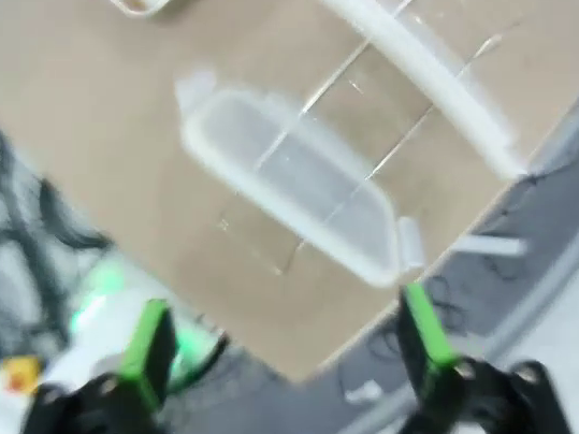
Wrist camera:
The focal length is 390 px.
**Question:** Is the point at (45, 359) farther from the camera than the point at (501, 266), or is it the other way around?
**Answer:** the point at (501, 266)

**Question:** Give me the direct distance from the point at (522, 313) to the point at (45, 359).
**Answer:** 5.2 feet

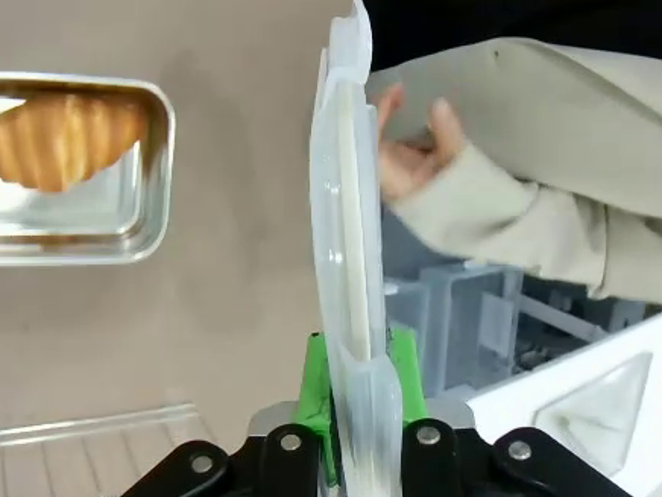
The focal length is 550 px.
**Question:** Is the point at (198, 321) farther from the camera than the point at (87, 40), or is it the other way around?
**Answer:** the point at (198, 321)

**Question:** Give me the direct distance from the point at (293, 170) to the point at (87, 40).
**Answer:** 0.7 feet

